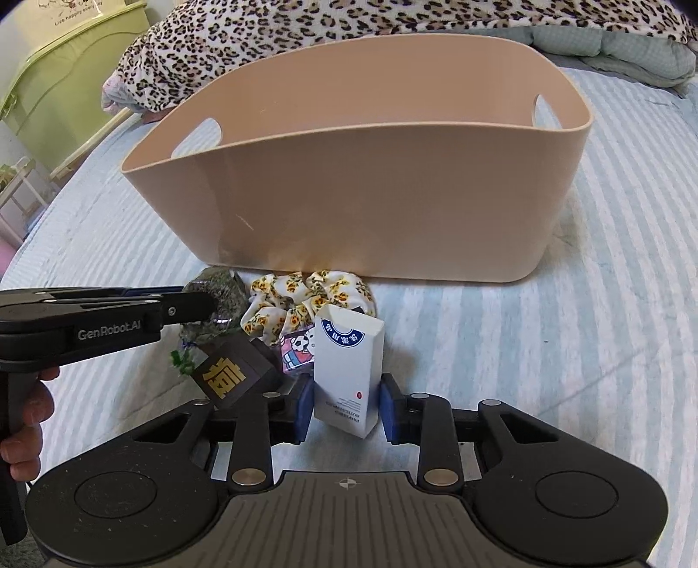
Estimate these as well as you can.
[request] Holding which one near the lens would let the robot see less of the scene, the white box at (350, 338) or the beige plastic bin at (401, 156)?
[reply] the beige plastic bin
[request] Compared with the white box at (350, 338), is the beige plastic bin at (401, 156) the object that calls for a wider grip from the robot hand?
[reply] yes
